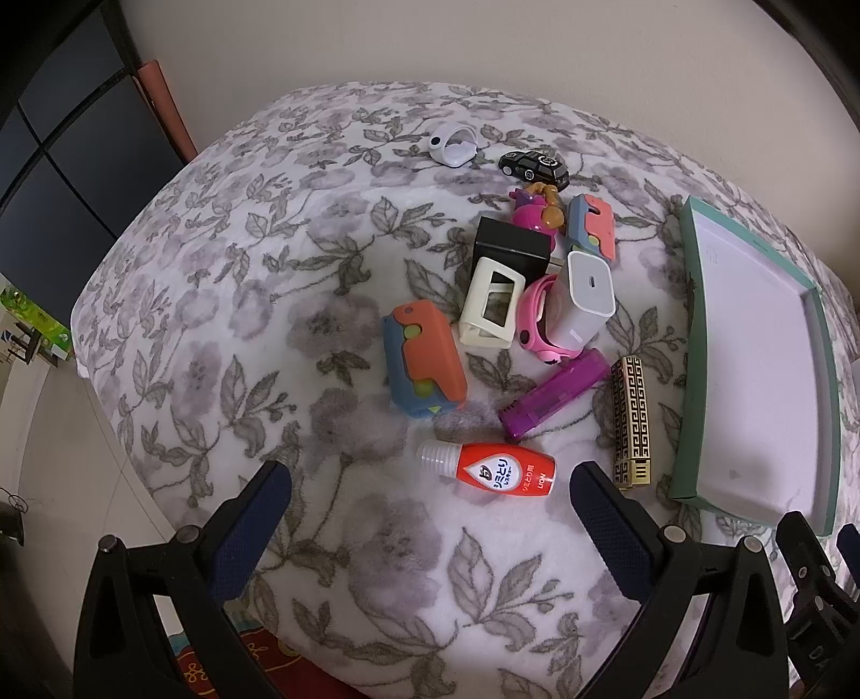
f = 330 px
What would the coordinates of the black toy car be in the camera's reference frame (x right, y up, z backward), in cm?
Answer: (9.9, 19.2, -25.6)
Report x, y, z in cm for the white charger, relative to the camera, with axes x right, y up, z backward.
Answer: (7.9, 3.7, -15.3)
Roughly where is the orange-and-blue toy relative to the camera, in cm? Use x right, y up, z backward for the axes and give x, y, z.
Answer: (-0.2, 0.4, -18.9)
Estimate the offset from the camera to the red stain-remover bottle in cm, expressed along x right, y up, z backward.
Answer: (3.0, -5.1, -16.3)
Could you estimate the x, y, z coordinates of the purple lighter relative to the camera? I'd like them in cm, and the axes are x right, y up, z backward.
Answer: (7.4, -1.4, -18.5)
